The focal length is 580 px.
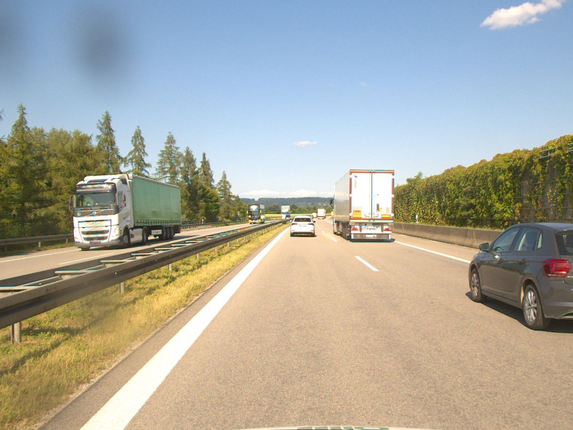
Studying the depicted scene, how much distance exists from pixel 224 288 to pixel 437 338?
5.84 m

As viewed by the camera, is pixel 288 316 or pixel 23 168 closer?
pixel 288 316

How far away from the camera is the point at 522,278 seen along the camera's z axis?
27.0ft

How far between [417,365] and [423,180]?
44.3 m

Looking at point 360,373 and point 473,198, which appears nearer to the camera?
point 360,373

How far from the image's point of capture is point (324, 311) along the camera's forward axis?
927cm

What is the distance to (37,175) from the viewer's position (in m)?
40.8

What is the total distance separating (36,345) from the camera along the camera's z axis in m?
6.67

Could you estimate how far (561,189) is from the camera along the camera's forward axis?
22998 mm

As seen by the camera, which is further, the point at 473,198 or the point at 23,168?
the point at 23,168

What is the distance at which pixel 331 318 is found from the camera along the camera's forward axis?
8606mm

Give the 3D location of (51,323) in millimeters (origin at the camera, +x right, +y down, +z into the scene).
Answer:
(-3129, 1372, 7877)

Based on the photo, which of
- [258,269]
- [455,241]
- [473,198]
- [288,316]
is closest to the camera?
[288,316]

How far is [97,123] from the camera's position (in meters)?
58.8

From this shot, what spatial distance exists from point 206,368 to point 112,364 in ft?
3.20

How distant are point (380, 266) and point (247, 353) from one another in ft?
37.2

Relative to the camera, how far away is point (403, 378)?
5447 mm

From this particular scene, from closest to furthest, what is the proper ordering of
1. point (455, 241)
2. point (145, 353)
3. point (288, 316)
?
point (145, 353) → point (288, 316) → point (455, 241)

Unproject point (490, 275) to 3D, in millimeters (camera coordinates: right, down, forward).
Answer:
(3514, 987, 9805)

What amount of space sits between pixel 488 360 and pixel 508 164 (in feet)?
79.1

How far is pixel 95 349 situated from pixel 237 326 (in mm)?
2047

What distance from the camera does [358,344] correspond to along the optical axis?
686 centimetres

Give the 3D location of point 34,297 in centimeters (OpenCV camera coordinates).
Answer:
(-267, 83, 626)
